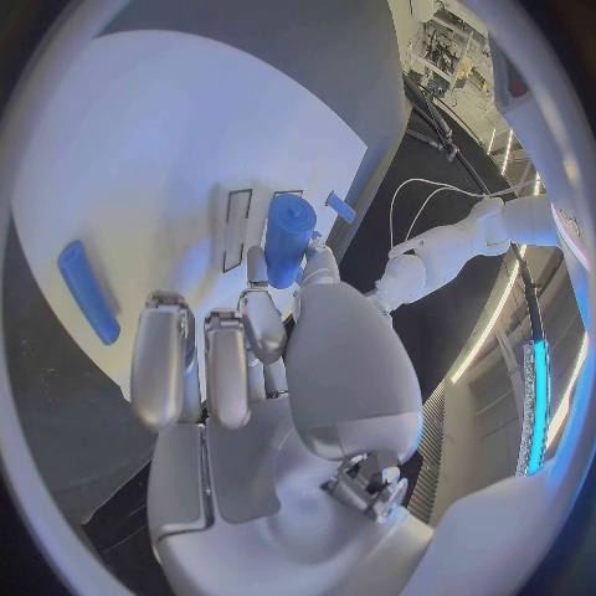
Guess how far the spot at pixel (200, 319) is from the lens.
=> 0.149 metres
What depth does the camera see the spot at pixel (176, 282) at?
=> 0.103 metres
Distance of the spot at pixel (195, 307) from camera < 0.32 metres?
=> yes
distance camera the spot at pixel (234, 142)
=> 0.080 metres
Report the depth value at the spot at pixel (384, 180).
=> 0.537 metres
